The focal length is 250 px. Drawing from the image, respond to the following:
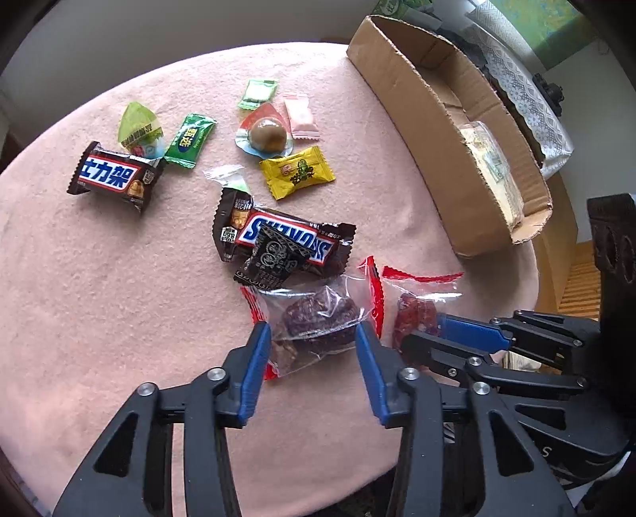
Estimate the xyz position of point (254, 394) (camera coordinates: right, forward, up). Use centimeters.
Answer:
(-2.1, 7.7, -4.7)

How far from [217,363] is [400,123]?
9.36 inches

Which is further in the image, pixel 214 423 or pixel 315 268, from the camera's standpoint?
pixel 315 268

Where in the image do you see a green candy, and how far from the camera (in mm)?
[189,141], 137 mm

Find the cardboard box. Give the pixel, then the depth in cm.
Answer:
(437,159), 16.5 cm

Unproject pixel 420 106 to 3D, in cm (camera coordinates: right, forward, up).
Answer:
(8.5, 15.1, 12.5)

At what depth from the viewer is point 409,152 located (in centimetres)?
19.6

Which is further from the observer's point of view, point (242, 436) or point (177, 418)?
point (242, 436)

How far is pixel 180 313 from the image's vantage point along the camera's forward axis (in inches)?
5.02

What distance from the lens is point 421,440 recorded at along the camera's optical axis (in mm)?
47

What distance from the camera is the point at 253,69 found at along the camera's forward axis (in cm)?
16.5

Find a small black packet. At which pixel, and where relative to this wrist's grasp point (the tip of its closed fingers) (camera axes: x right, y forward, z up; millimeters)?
(270,259), offset (-22, -6, 38)

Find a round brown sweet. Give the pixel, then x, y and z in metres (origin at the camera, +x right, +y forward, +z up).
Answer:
[267, 137], at (-0.030, 0.144, 0.083)

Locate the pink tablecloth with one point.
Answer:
(99, 298)

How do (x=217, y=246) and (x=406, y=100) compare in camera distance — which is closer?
(x=217, y=246)

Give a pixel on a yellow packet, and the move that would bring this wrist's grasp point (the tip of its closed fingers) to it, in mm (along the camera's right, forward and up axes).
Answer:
[296, 171], offset (-11, 20, 95)

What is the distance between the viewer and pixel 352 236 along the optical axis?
14.4 centimetres

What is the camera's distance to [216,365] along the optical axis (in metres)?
0.129

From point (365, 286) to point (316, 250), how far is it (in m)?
0.036

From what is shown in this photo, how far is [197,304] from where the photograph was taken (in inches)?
5.18

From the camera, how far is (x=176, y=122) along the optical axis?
0.140 metres

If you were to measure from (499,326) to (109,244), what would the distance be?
0.259 metres

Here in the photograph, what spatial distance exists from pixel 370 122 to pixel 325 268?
14.5 centimetres
